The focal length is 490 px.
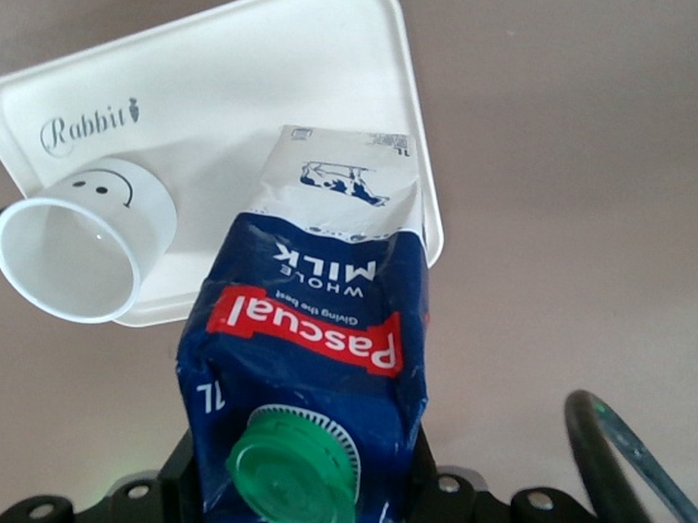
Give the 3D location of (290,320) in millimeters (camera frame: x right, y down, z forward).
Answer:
(-15, 15, 128)

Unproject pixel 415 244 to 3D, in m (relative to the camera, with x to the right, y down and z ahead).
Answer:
(0.022, -0.006, 0.166)

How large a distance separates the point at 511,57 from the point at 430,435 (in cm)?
36.3

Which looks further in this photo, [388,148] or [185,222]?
[185,222]

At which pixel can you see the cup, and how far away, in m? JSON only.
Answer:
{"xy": [76, 252], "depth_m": 0.351}

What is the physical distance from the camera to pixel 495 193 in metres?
0.358

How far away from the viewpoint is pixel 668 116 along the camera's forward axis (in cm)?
32.2

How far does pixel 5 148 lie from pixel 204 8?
188 mm

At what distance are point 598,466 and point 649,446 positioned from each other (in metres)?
0.494

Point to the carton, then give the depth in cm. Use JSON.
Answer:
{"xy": [311, 321], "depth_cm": 13.0}

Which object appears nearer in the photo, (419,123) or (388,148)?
(388,148)

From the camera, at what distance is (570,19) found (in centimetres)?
29.5

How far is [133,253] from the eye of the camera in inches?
11.99

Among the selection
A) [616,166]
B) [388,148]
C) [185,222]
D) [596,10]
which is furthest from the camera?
[185,222]

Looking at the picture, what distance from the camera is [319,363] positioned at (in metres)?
0.118

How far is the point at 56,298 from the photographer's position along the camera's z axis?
0.328m

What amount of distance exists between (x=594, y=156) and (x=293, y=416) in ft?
1.015

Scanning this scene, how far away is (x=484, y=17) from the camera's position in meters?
0.297

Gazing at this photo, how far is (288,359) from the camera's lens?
117mm
